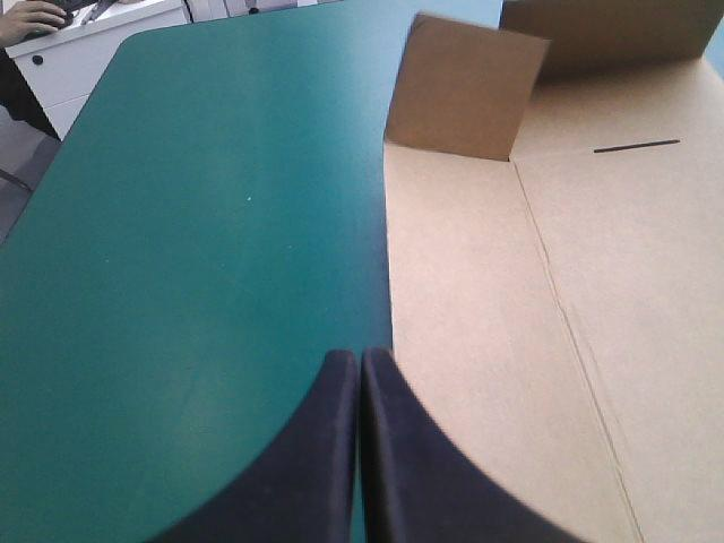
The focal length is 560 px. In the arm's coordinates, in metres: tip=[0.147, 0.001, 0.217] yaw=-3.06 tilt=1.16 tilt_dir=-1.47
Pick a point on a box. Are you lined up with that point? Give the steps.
Box: at (612, 364)
Going straight down, the gripper lands: below the picture
Error right in the picture ≈ 0.119 m
Error up in the picture ≈ 0.097 m
Picture right, in the arm's axes = (cos(yaw), sin(yaw)) = (cos(-3.06), sin(-3.06)) = (-0.997, -0.082)
Picture up, in the arm's axes = (-sin(yaw), cos(yaw)) = (0.082, -0.997)
Move = error right × picture right + error up × picture up = 0.119 × (-0.997, -0.082) + 0.097 × (0.082, -0.997) = (-0.111, -0.106) m
Target = tip + move = (0.147, 0.001) + (-0.111, -0.106) = (0.036, -0.105) m
Distance to move = √((-0.111)² + (-0.106)²) = 0.153 m
Lined up (within 0.02 m)? 0.153 ≥ 0.02, so no
